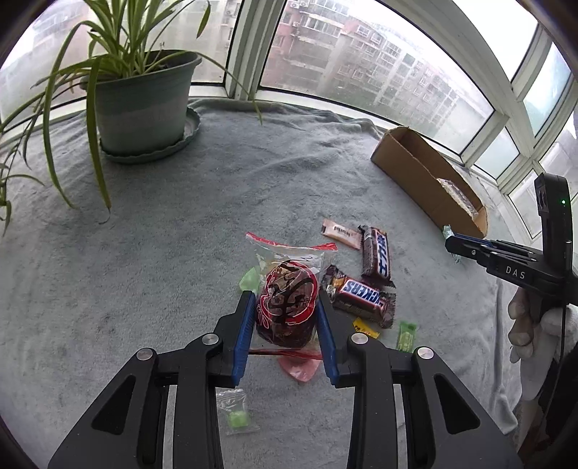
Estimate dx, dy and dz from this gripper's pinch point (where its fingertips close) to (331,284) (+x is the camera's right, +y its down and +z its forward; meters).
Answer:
(0.042, 0.005, 0.061)

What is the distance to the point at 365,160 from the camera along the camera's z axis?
0.353 meters

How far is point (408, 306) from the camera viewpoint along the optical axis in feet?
0.698

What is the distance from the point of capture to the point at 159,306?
14.7 cm

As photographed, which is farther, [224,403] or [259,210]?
[259,210]

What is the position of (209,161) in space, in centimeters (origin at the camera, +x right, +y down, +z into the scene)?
(-9.0, -9.5, 24.5)

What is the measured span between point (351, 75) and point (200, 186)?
40.6 cm

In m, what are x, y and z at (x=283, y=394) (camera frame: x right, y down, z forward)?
(-0.001, 0.117, 0.138)

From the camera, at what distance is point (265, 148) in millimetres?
286

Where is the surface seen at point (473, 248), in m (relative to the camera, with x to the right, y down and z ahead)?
(0.201, 0.009, 0.173)

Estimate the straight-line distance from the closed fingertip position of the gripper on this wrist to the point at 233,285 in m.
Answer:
0.061

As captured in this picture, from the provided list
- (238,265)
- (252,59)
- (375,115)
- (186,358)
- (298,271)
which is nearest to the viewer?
(186,358)

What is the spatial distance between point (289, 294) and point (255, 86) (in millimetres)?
377

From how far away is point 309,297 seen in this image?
10.5 cm

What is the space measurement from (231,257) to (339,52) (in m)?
0.441

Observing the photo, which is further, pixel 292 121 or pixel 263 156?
pixel 292 121

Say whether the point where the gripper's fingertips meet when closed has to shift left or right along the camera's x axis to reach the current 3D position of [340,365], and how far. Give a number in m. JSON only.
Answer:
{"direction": "right", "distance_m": 0.020}

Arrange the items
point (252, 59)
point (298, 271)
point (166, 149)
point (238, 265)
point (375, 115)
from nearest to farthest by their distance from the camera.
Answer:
point (298, 271), point (238, 265), point (166, 149), point (252, 59), point (375, 115)

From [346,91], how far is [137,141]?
1.422ft

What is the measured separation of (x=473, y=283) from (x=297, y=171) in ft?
1.151

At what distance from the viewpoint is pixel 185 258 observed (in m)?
0.175

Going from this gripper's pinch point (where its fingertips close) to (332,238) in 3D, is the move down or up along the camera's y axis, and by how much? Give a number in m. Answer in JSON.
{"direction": "up", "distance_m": 0.036}

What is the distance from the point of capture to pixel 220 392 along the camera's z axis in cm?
12.7

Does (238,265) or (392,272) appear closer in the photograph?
(238,265)

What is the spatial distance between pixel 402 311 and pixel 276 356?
145mm

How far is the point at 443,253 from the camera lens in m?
0.286

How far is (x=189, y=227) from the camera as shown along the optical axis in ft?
0.628
